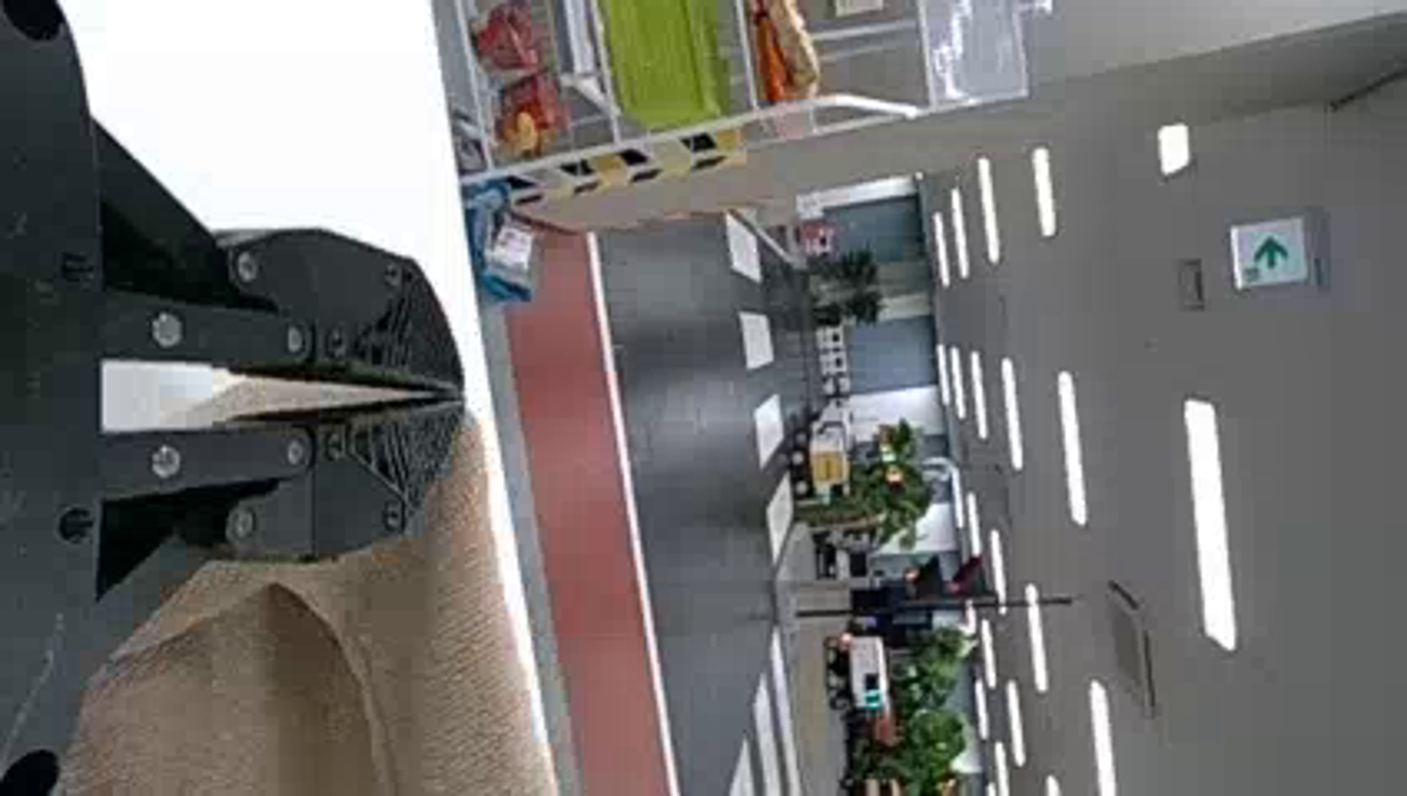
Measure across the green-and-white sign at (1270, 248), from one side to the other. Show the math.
Actual size ~ 21.5 cm
Edges: (1267, 224), (1275, 283)
Apparent size = sqrt((1275 - 1267)**2 + (283 - 224)**2) = 60 px
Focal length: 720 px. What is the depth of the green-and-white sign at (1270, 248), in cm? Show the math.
Depth = focal length * actual size / apparent size = 720 * 21.5 / 60 = 258.0 cm
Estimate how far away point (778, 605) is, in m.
6.638
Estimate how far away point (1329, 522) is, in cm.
271.8
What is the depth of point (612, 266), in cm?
333.1
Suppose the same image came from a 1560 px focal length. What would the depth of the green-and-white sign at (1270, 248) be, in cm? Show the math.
Depth = focal length * actual size / apparent size = 1560 * 21.5 / 60 = 559.0 cm
